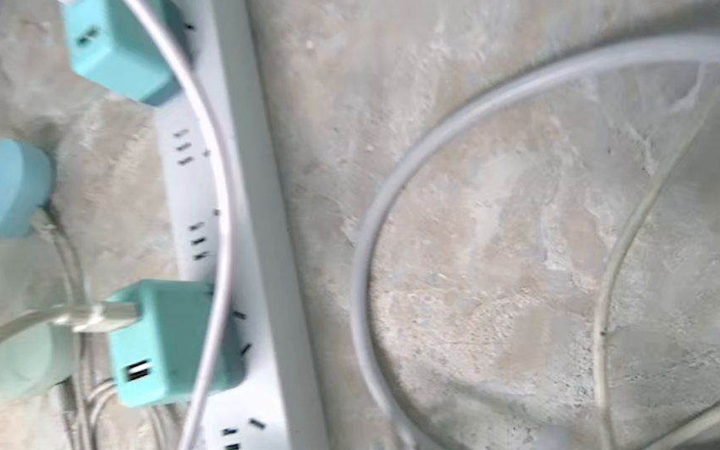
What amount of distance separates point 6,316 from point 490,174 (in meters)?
0.31

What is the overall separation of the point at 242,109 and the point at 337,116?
0.04 meters

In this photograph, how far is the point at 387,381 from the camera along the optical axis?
230 mm

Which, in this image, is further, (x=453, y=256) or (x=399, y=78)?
(x=399, y=78)

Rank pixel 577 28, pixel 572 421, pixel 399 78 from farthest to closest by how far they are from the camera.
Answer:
pixel 399 78 > pixel 577 28 > pixel 572 421

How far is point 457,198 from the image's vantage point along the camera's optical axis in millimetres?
233

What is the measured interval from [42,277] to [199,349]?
19.4 centimetres

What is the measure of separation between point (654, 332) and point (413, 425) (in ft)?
0.29

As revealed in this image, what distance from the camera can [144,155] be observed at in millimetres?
308

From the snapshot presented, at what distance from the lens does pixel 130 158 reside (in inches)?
12.31

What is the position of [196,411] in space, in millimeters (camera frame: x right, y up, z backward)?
(-58, -62, -190)

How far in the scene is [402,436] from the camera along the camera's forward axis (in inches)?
8.61

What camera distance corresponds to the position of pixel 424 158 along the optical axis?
237mm

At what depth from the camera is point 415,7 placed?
255 mm

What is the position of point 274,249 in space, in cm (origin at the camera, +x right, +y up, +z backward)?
(-3.7, -1.0, -24.0)

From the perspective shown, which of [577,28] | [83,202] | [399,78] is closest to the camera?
[577,28]

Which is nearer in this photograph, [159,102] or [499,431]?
[499,431]

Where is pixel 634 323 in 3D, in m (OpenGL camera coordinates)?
(0.090, -0.032, -0.201)

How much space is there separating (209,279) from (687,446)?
180mm

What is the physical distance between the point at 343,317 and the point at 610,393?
10.2 centimetres

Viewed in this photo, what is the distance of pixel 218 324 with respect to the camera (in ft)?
0.66

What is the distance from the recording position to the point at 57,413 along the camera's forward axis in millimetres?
305

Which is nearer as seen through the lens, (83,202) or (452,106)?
(452,106)
